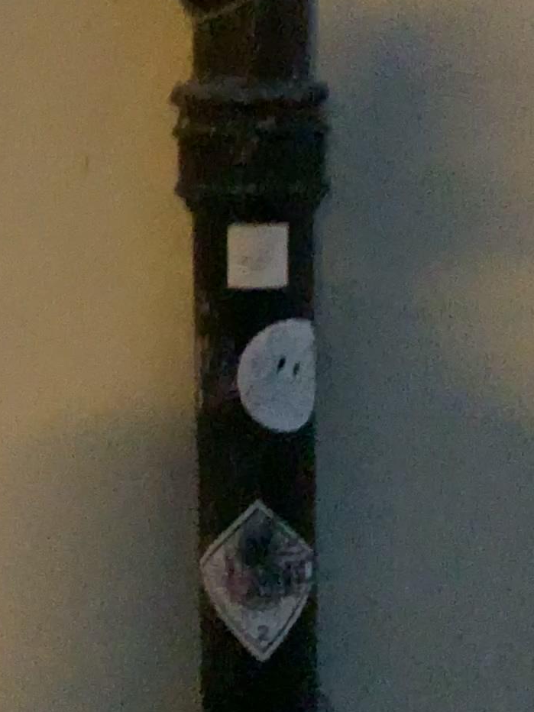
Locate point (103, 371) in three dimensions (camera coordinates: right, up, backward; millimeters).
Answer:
(-145, -14, -1092)

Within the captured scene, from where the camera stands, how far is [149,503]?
44.0 inches

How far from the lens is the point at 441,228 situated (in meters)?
1.04

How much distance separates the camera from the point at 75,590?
1.14m

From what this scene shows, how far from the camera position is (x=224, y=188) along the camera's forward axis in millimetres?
942

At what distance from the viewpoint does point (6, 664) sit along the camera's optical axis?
1.16m

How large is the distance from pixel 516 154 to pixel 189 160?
0.91ft

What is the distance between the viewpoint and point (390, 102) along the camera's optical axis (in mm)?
1028

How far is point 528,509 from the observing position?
3.58 ft

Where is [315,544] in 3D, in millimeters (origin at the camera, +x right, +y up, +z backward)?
(44, -169, -1126)

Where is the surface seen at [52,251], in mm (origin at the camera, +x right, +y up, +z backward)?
(-189, 92, -1071)

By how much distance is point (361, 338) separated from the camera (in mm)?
1081

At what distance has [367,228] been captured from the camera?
106 centimetres
